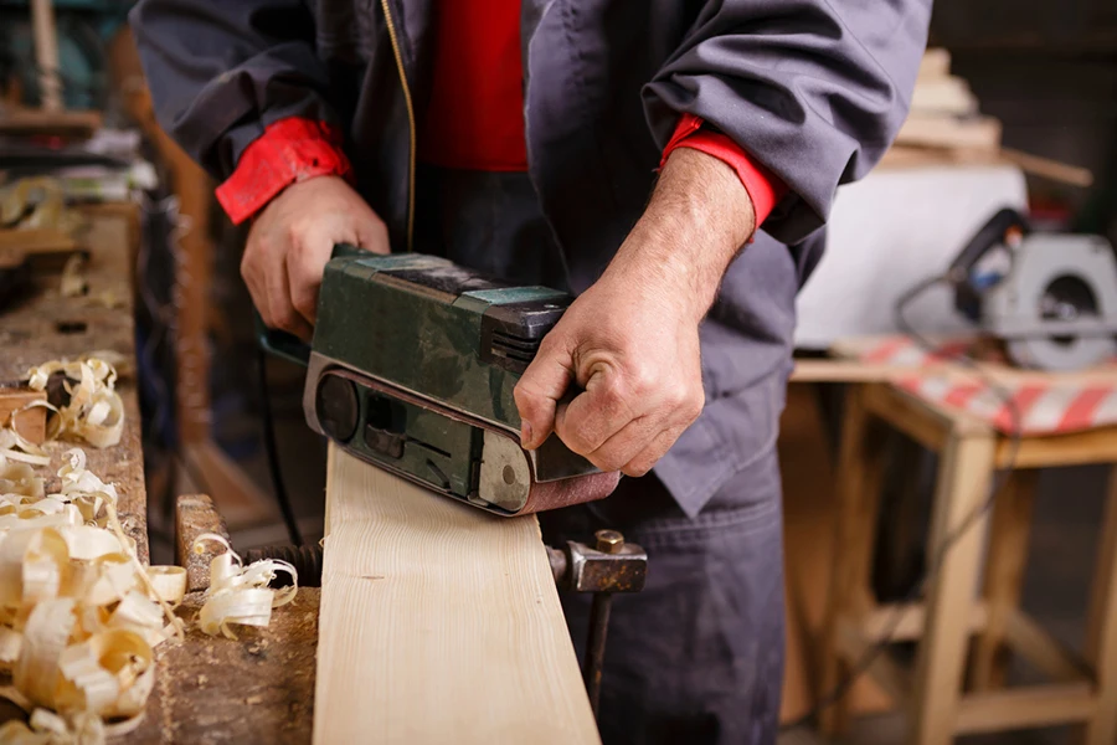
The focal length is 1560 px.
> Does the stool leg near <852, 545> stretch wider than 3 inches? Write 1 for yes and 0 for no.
0
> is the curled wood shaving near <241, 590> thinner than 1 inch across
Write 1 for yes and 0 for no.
0
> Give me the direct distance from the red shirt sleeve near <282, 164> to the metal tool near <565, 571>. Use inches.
18
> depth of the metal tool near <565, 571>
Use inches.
42
